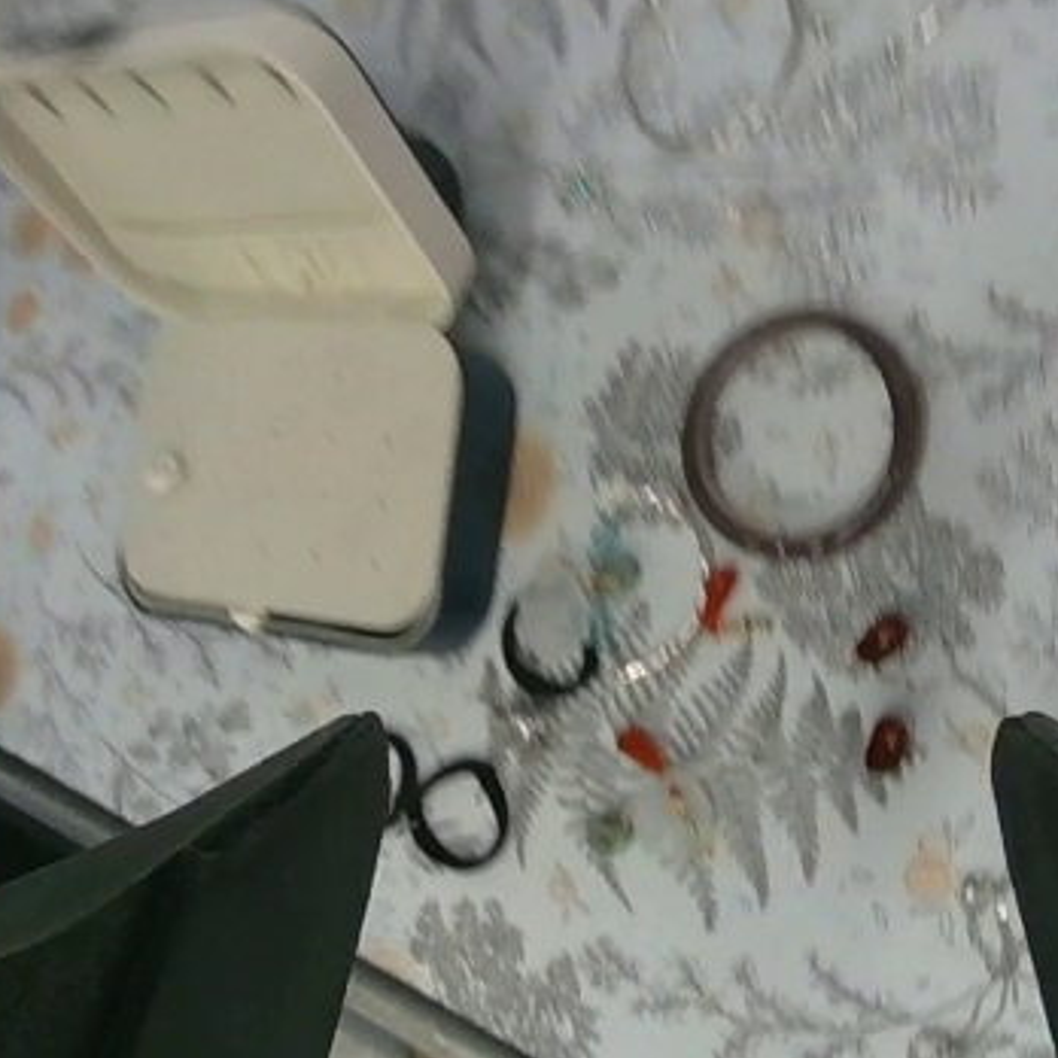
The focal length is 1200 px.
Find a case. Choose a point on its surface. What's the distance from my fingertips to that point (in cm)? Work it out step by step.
Where the fingertips would meet: at (692, 734), depth: about 14.9 cm
Case: at (317, 481), depth: about 41.0 cm
Ahead = object depth - fingertip depth = 41.0 - 14.9 = 26.1 cm
Right of the fingertips: about -13.0 cm
Down from the fingertips: about -5.4 cm
Total distance = sqrt(ahead^2 + right^2 + down^2) = sqrt(26.1^2 + (-13.0)^2 + (-5.4)^2) = 29.7 cm
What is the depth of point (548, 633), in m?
0.39
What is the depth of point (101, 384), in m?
0.51
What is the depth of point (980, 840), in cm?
33.6
